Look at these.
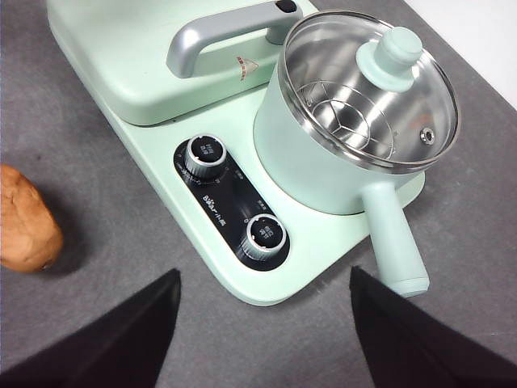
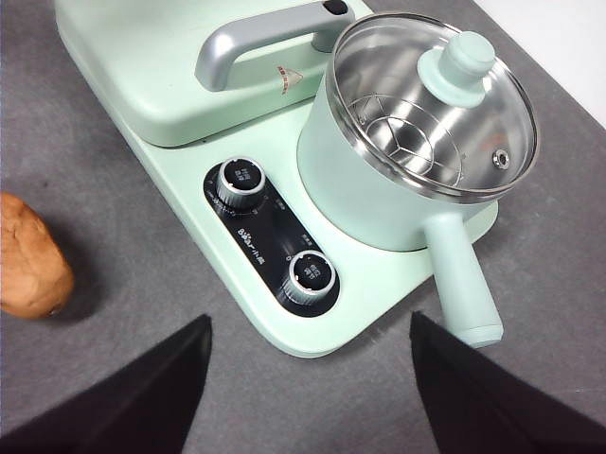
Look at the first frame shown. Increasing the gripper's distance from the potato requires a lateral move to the right.
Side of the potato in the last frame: left.
